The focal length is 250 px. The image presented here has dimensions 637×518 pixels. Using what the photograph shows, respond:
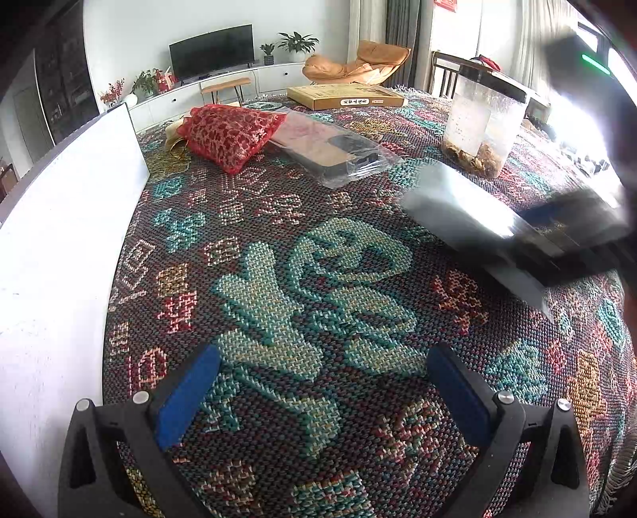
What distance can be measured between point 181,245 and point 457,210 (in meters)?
0.179

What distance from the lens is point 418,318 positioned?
125 mm

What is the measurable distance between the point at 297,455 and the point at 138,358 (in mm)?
101

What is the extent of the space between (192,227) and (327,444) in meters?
0.165

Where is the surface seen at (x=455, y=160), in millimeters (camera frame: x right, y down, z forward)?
(153, -130, 230)

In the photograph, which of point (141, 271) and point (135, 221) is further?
point (135, 221)

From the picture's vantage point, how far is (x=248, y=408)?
0.314 ft

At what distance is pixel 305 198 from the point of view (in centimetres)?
18.2

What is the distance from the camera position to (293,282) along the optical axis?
13.7cm

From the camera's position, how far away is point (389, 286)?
0.447 feet

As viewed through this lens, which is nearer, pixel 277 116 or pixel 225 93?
pixel 277 116

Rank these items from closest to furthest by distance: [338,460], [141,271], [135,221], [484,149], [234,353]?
[338,460] → [234,353] → [141,271] → [135,221] → [484,149]

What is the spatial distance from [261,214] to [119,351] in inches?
5.39

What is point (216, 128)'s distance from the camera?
19.3 cm

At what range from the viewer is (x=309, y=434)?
0.294 feet

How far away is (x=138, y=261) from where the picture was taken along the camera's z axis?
145mm

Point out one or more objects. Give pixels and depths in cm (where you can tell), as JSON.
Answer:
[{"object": "white board", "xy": [60, 239]}, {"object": "patterned tablecloth", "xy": [318, 287], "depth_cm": 13.6}]

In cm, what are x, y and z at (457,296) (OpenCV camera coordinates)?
(8.1, 1.3, 13.2)
